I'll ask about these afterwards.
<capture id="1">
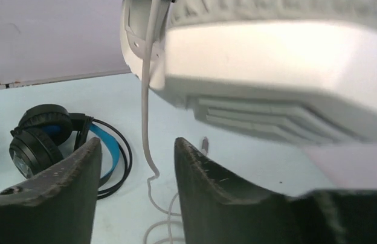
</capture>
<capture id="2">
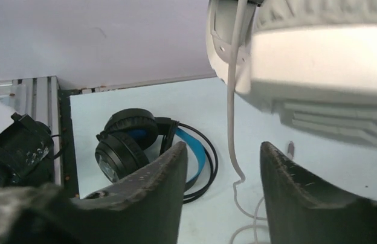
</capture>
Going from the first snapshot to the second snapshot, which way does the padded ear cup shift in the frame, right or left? right
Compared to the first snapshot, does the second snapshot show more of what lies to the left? yes
